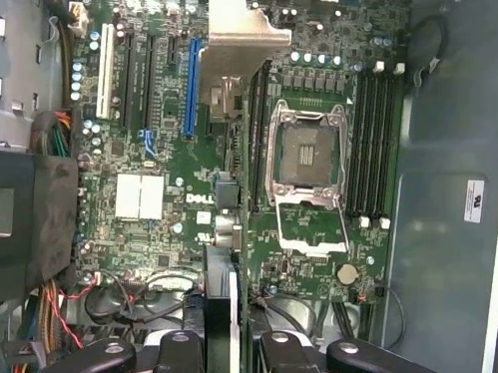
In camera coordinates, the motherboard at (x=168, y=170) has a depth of 37.9 centimetres.
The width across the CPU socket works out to 7.7 centimetres.
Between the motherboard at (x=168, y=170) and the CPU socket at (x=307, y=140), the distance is 13.8 centimetres.
